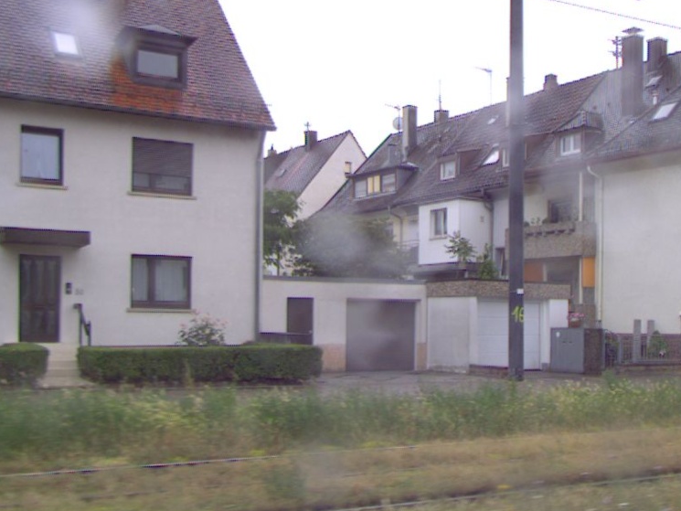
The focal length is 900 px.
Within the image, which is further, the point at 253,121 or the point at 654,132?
the point at 654,132

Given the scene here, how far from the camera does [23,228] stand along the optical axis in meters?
20.6

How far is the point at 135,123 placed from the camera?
22.8 m

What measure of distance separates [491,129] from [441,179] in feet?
12.0

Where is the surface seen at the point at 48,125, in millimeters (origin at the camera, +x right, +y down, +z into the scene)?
(-8155, -3459, 26209)

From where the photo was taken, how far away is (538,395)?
541 inches

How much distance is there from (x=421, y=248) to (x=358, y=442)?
2814 centimetres

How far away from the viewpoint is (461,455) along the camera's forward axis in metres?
9.38

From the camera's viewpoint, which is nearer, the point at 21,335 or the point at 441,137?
the point at 21,335

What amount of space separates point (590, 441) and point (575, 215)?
21.0 metres

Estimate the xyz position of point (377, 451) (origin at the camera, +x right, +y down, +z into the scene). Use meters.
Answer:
(0.42, 2.12, 10.04)

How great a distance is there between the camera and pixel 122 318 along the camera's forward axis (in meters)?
22.5

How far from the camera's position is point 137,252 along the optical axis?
22.9 metres

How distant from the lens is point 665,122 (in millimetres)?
28655

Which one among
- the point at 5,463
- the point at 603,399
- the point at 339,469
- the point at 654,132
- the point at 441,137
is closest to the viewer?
the point at 339,469

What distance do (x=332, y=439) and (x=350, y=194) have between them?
36683 mm

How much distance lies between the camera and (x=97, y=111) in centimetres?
2243

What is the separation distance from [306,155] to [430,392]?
150 ft

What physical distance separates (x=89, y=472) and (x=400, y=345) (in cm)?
1868

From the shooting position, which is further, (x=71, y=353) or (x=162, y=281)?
(x=162, y=281)

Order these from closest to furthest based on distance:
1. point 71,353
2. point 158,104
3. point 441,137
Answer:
point 71,353
point 158,104
point 441,137

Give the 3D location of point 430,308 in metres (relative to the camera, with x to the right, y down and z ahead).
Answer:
(2.73, 1.55, 26.95)

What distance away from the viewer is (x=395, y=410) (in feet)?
39.9
